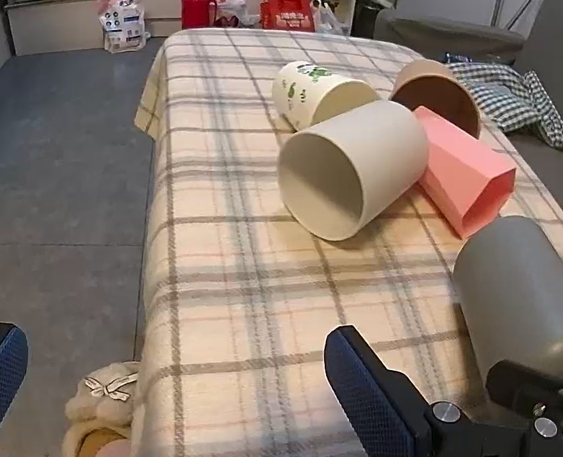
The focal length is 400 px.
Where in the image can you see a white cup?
(354,177)

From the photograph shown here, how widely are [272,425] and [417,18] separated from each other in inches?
46.95

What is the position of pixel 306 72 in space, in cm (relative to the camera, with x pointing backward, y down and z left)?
(-31.6, -12.7, -2.6)

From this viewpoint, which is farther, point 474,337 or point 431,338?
point 431,338

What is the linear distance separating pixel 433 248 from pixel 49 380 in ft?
2.246

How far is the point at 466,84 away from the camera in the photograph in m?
0.974

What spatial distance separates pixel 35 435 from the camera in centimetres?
53.9

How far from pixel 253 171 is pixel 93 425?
0.414m

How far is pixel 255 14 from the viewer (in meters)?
1.776

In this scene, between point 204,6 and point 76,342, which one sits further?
point 204,6

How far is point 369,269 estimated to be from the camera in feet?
0.837

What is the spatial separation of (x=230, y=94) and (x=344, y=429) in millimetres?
318

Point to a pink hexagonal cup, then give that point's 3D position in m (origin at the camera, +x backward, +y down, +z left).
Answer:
(465, 177), at (-0.266, -0.034, -0.135)

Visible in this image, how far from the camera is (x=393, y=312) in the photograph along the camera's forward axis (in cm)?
23.6

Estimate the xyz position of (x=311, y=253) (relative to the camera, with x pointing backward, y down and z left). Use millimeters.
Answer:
(-256, 16, -19)

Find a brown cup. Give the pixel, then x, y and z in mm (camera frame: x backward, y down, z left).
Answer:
[439, 99], at (-318, -107, -142)

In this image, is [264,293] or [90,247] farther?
[90,247]

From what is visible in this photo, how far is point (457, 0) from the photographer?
1.515m

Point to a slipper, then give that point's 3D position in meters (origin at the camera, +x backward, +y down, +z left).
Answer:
[99,425], at (-0.454, 0.272, 0.230)

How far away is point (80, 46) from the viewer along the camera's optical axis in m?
1.602

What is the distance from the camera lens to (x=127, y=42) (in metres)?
1.594
